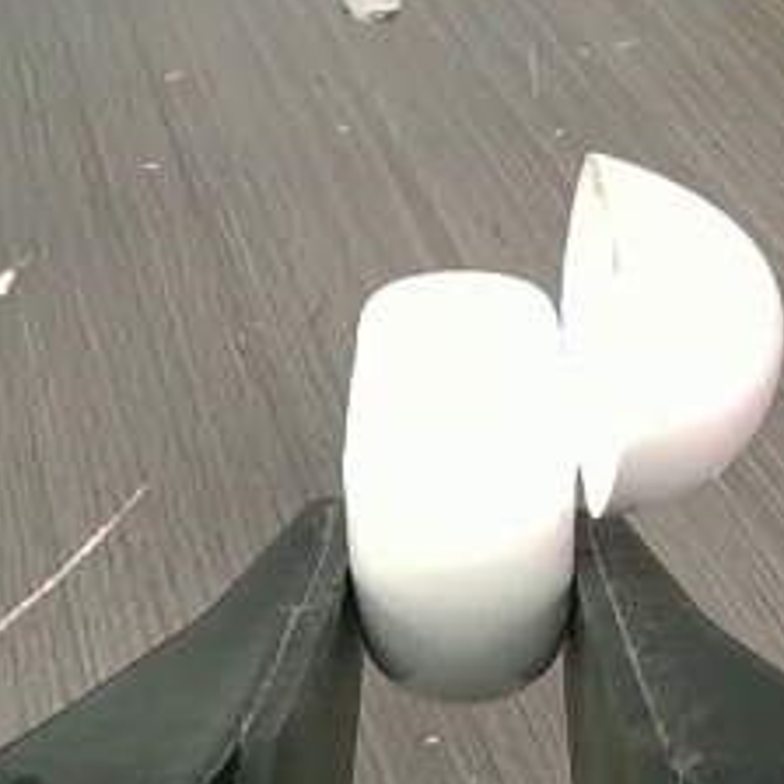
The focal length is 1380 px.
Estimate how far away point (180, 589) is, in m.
0.320
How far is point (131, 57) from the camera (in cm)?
49.5
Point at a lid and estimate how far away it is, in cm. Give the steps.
Location: (680, 348)
Endpoints: (566, 339), (781, 309)
Apparent size = √((781 - 566)² + (339 - 309)²) = 217 px
Actual size ≈ 2.0 cm
Distance = focal length · actual size / apparent size = 1380 · 2.0 / 217 = 12.7 cm
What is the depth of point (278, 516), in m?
0.337
